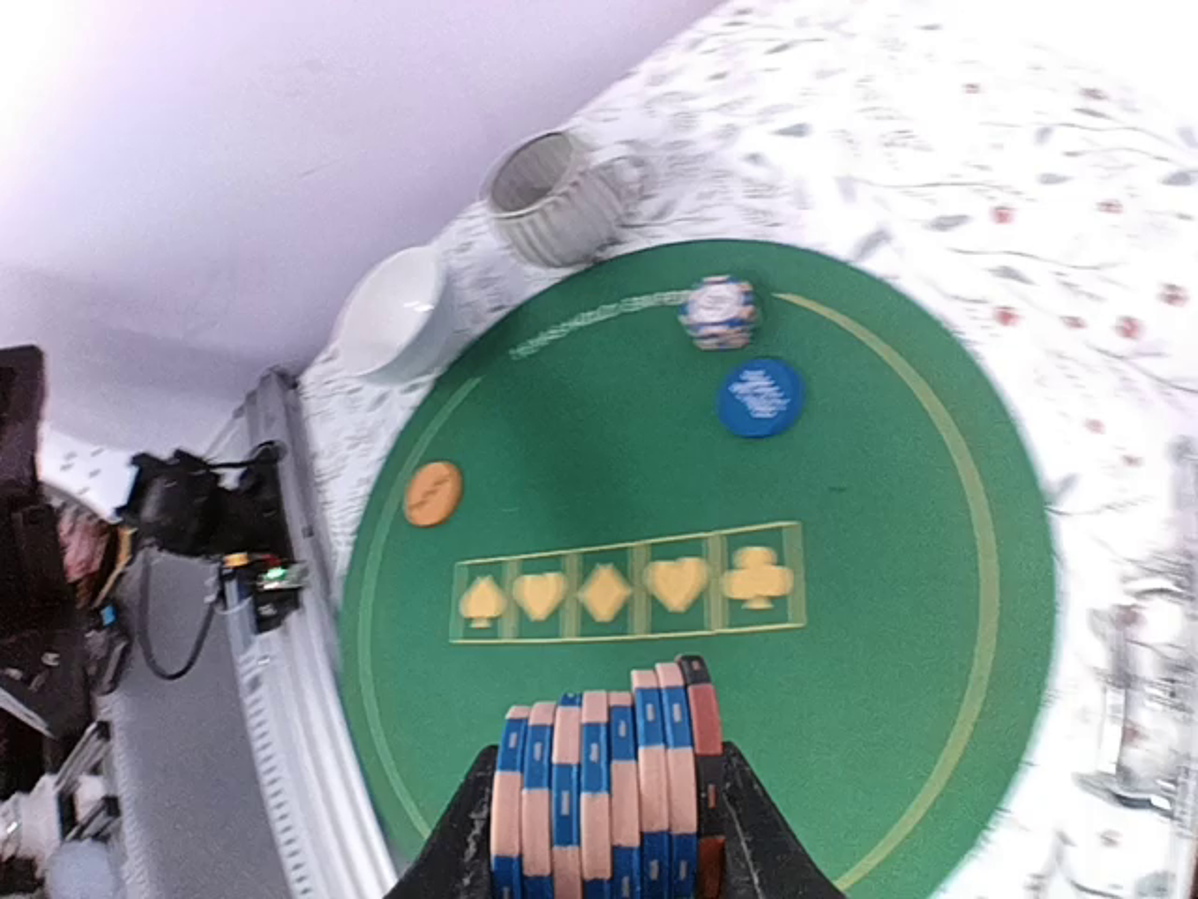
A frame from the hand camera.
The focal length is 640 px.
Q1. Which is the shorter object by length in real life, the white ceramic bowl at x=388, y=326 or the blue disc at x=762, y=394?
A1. blue disc

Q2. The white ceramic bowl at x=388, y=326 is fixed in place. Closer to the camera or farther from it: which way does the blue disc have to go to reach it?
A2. farther

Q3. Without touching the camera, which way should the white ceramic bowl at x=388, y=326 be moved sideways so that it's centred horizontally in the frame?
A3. right

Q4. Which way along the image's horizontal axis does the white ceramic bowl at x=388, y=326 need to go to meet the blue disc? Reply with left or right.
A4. right

